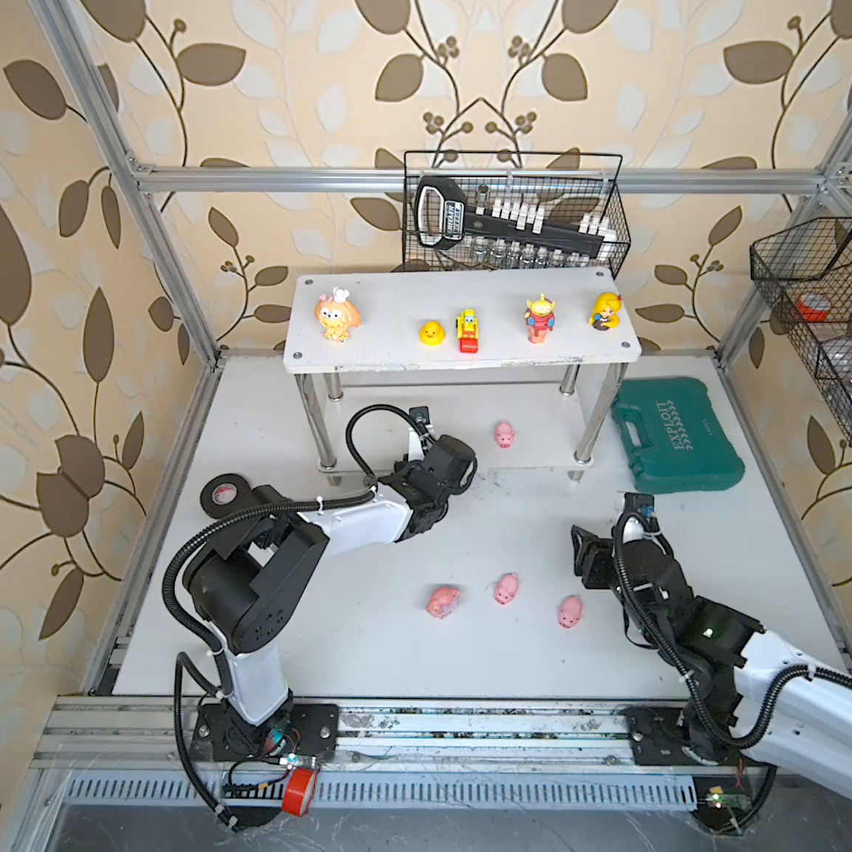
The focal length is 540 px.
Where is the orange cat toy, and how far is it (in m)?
(336, 316), 0.725 m
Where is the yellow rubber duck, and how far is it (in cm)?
(432, 332), 73.9 cm
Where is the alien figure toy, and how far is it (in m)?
(540, 317), 0.719 m
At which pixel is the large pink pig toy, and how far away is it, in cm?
(445, 599), 82.8 cm
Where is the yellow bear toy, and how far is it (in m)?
(605, 315), 0.760 m
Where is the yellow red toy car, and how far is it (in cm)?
(467, 322), 75.0 cm
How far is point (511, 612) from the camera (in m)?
0.86
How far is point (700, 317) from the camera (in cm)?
117.7
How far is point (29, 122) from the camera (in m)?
0.74
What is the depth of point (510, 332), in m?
0.77
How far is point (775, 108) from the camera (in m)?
0.85
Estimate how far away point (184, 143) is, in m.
0.90
